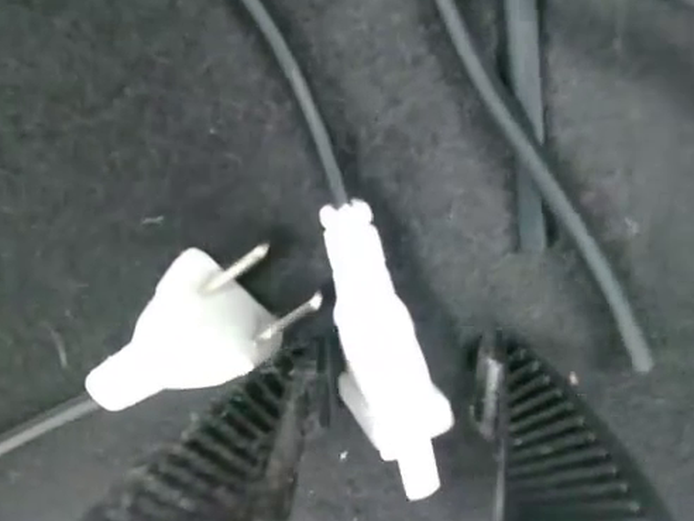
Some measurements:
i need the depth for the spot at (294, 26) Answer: It's roughly 3.8 inches from the lens.
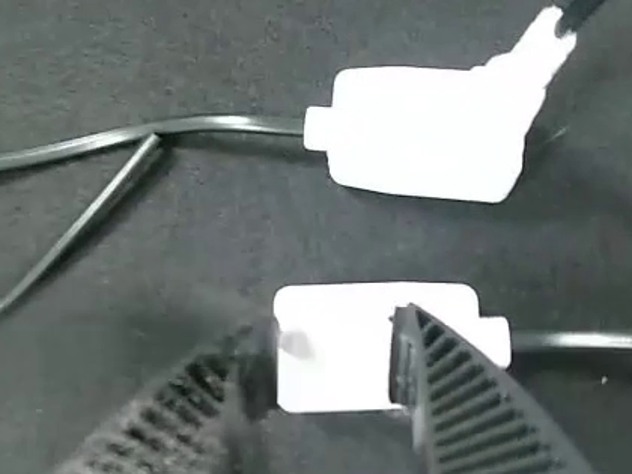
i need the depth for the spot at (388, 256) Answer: It's roughly 7.2 inches from the lens.
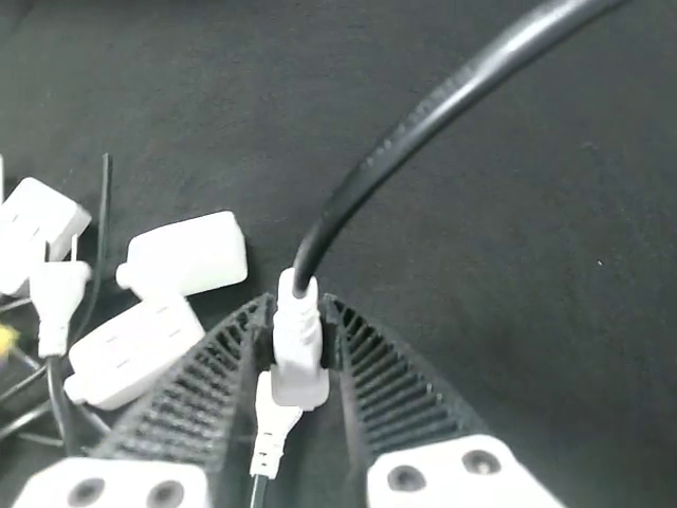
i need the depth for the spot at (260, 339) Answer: It's roughly 4.5 inches from the lens.
